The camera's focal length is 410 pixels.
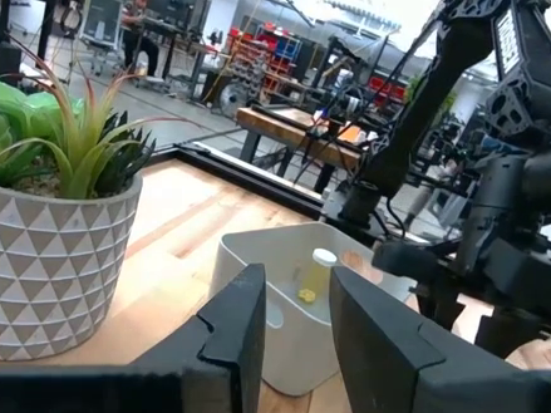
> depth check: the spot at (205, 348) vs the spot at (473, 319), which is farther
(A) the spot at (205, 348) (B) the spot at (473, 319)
(B)
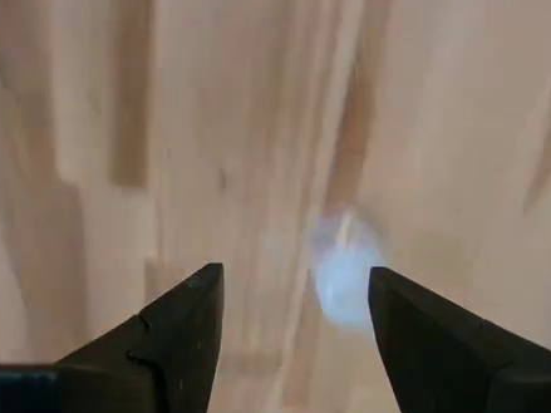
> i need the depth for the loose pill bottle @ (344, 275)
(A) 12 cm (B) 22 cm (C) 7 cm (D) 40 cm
(B)
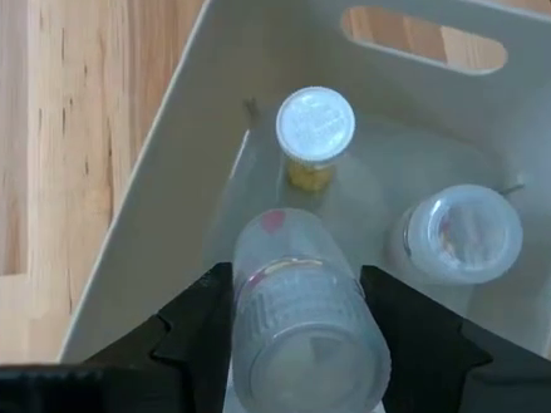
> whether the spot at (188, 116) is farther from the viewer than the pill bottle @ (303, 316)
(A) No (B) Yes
(B)
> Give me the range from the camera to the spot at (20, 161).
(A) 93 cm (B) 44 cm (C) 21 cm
(C)
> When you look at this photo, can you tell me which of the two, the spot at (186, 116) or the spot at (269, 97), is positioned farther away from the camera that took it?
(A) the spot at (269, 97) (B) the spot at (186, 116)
(A)
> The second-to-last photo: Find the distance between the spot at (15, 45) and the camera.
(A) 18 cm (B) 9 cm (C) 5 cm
(A)
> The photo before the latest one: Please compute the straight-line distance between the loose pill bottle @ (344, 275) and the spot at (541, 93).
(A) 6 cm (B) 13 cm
(B)
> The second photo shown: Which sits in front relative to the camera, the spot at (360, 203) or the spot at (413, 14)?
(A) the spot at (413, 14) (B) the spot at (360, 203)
(A)
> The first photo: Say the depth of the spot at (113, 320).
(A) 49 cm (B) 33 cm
(B)
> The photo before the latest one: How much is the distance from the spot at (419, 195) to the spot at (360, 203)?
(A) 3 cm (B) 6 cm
(A)
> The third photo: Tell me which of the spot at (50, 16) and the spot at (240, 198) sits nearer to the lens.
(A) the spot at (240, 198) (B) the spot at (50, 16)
(A)
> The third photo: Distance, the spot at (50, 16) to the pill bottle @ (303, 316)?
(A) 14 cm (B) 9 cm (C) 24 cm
(C)
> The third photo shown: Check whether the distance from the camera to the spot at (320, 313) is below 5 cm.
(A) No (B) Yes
(A)
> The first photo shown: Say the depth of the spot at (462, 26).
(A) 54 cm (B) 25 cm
(A)
